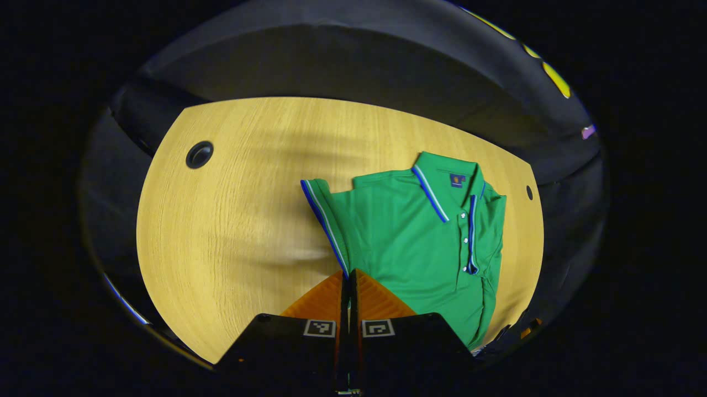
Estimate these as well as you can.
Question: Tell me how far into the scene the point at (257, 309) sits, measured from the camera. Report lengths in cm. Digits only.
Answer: 16.3

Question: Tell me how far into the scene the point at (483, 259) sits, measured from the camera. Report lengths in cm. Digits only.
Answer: 23.9

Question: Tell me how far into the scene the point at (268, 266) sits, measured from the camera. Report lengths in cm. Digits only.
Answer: 18.3

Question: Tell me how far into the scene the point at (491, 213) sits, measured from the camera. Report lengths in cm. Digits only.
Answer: 26.0

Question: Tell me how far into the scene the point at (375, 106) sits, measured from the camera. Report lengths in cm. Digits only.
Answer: 27.8

